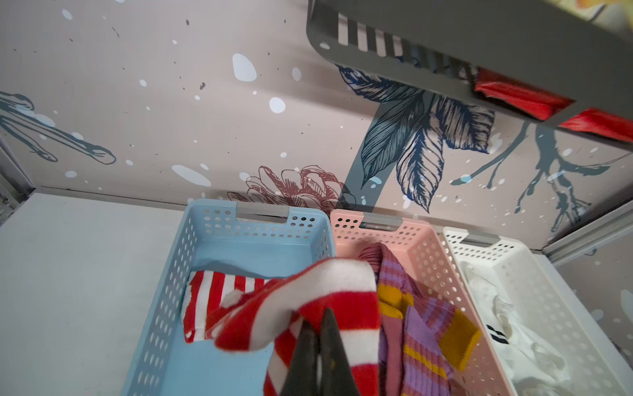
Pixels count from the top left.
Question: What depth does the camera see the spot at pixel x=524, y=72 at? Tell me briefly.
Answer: That's 13.7 centimeters.

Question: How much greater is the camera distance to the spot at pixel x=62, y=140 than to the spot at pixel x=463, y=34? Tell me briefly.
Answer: Something like 21.2 centimeters.

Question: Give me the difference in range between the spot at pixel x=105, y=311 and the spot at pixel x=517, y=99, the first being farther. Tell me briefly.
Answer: Close to 11.8 centimeters.

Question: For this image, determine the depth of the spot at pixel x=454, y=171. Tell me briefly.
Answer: Roughly 44.9 centimeters.

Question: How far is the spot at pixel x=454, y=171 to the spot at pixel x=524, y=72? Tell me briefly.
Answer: I get 34.9 centimeters.

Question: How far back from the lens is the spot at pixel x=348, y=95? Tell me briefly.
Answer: The camera is 32.8 centimeters from the spot at pixel x=348, y=95.

